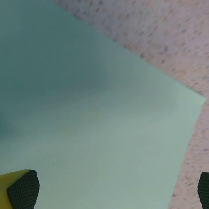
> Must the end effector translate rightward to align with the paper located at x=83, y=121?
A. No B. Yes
A.
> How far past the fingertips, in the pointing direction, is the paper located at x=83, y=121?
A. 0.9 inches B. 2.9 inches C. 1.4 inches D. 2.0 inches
D.
